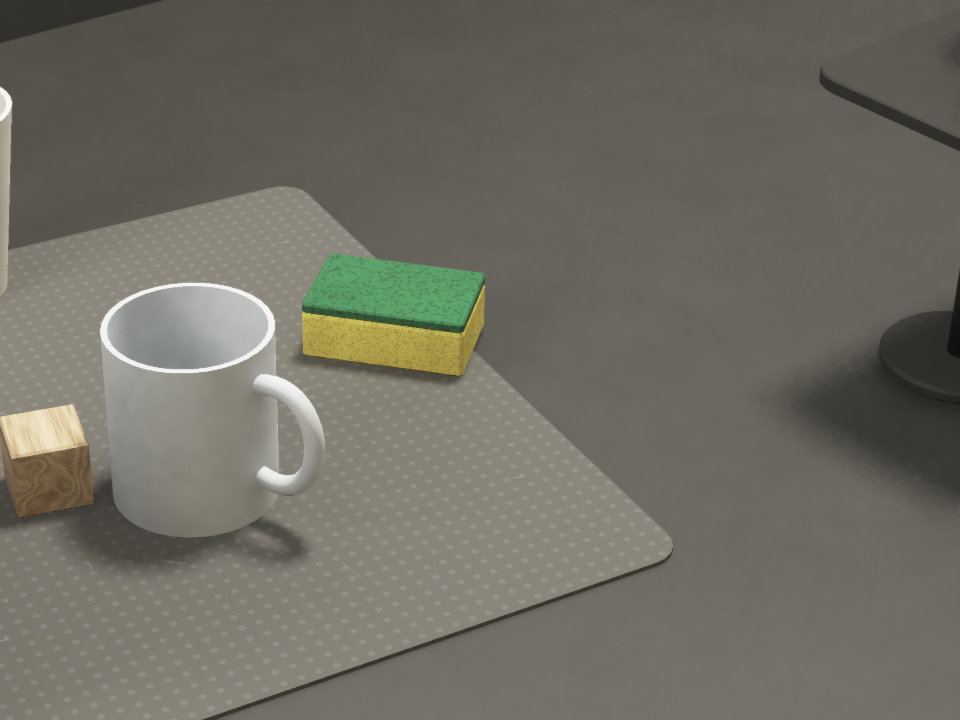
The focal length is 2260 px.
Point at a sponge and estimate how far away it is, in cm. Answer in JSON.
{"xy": [393, 314], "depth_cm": 121.6}
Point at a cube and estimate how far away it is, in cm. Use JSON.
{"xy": [46, 461], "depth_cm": 109.7}
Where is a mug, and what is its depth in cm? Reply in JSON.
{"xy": [202, 419], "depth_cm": 106.4}
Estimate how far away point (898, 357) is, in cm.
124.5
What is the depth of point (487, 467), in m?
1.156
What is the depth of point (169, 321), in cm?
112.4
